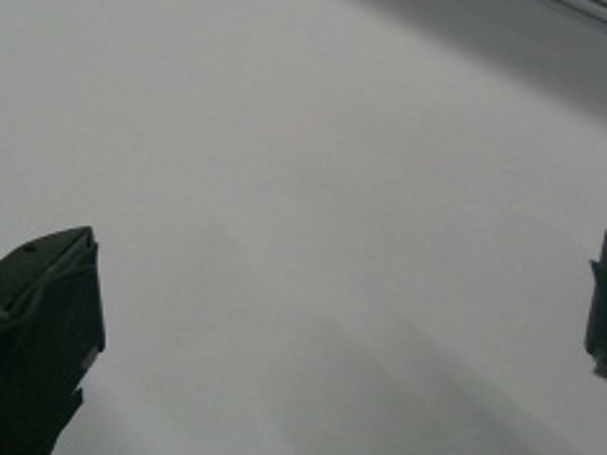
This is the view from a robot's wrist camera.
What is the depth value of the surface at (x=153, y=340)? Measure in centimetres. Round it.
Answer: 15 centimetres.
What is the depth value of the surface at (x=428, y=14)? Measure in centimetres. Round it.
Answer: 21 centimetres.
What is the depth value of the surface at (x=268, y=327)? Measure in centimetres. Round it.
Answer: 15 centimetres.
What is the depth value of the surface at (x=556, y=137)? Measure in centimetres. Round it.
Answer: 18 centimetres.
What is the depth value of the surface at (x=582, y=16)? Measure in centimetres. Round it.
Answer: 20 centimetres.
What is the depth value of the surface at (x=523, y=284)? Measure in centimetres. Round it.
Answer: 15 centimetres.
